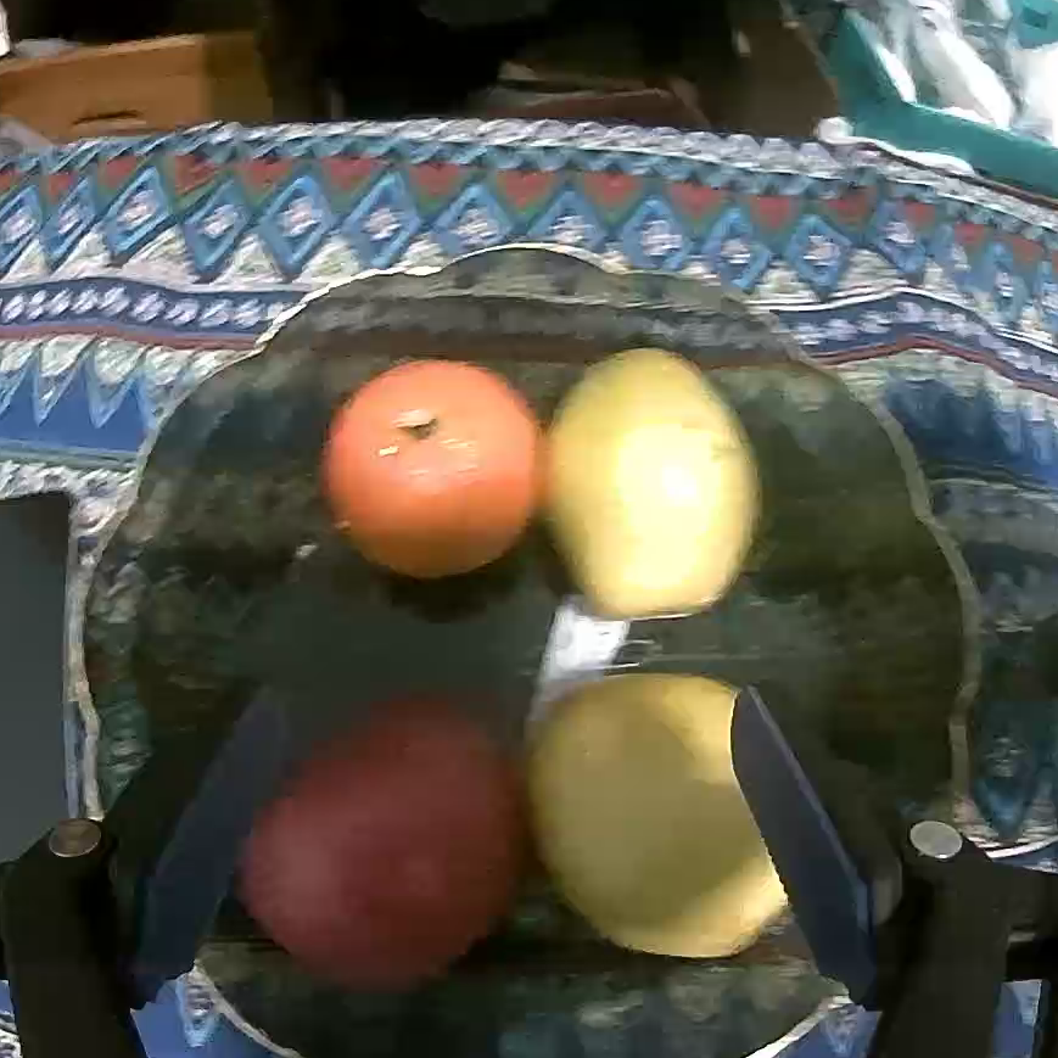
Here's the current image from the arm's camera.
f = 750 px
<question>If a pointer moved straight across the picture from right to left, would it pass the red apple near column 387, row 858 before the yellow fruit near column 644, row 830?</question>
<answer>No</answer>
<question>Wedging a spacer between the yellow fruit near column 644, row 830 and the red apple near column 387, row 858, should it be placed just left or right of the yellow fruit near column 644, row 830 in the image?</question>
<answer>Left</answer>
